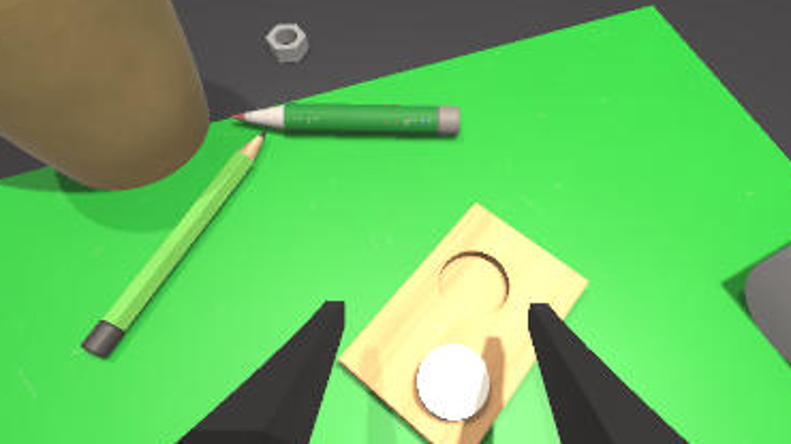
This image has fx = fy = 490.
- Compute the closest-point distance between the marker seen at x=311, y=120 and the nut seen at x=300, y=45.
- 1.6 in
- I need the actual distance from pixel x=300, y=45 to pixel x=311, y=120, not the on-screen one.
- 2.3 in
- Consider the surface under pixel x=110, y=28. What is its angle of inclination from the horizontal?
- 89 deg
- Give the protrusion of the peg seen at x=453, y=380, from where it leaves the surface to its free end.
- 0.4 in
